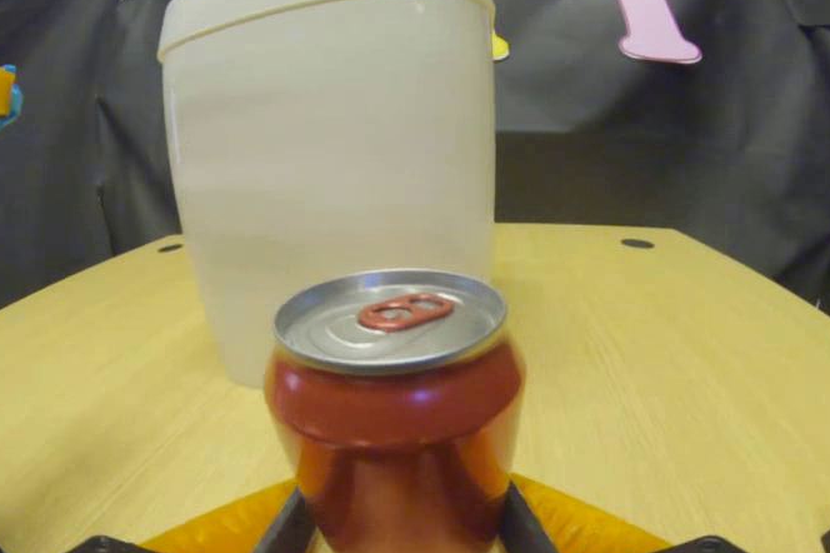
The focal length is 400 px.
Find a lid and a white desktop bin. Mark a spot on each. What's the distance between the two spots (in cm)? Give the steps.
Lid: at (390, 320), depth ~ 9.3 cm
White desktop bin: at (324, 48), depth ~ 15.0 cm
Offset across the image ~ 15.0 cm
Depth offset = 15.0 - 9.3 = 5.7 cm
Total distance = sqrt(offset across the image**2 + depth offset**2) = sqrt(15.0**2 + 5.7**2) = 16.0 cm
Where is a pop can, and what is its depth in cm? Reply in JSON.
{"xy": [396, 370], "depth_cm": 7.7}
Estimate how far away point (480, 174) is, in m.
0.196
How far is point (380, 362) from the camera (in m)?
0.077
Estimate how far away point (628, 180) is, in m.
0.600
